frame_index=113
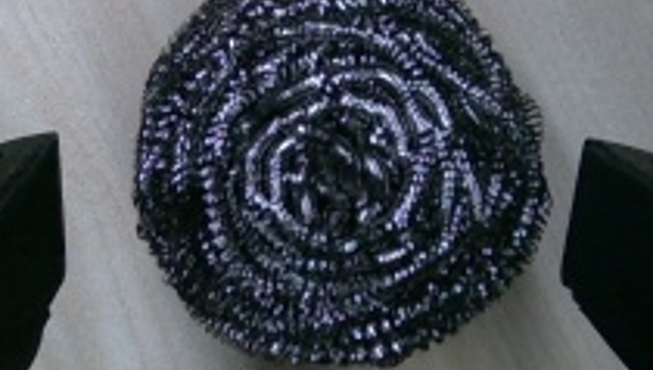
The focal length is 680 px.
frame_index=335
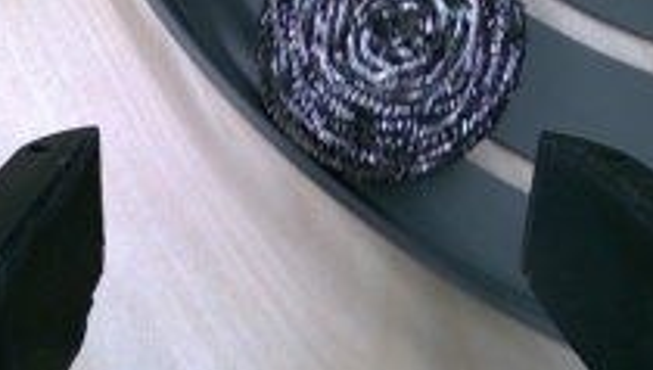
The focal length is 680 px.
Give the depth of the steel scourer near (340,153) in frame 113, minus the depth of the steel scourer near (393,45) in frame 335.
-5 cm

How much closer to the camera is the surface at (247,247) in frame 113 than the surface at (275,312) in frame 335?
9 cm

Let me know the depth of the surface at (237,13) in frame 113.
9 cm

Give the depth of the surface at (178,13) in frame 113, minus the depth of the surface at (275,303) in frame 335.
-6 cm

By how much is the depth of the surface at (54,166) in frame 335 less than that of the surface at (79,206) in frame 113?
4 cm

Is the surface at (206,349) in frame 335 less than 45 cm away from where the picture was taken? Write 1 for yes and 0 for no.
1

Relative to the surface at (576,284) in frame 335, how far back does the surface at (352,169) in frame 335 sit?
6 cm

